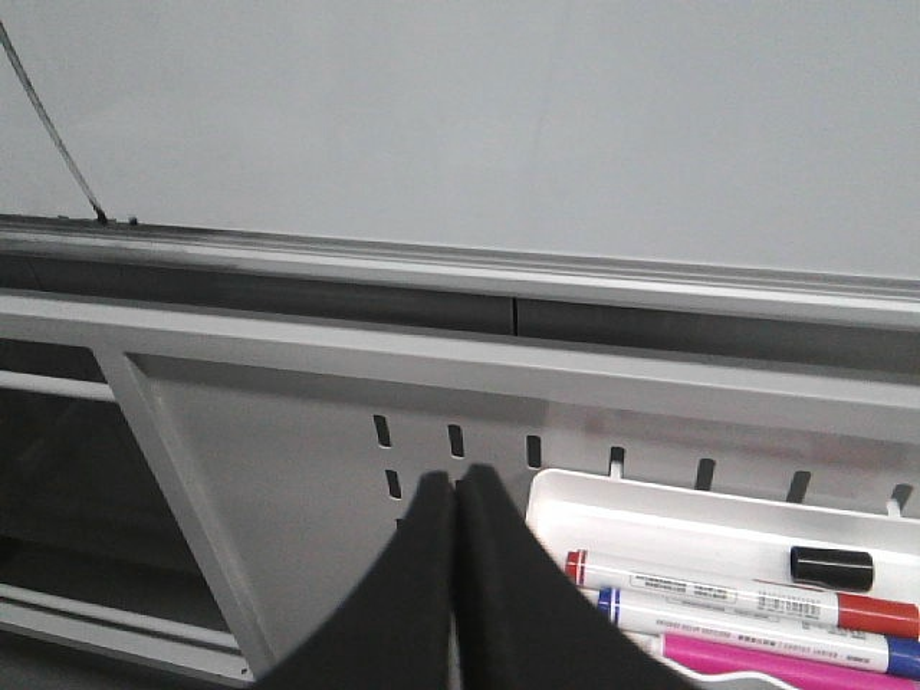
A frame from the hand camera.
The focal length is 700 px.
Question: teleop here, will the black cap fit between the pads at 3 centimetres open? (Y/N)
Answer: Y

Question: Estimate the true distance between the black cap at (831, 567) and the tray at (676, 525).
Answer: 6.8 centimetres

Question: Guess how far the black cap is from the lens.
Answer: 31.7 centimetres

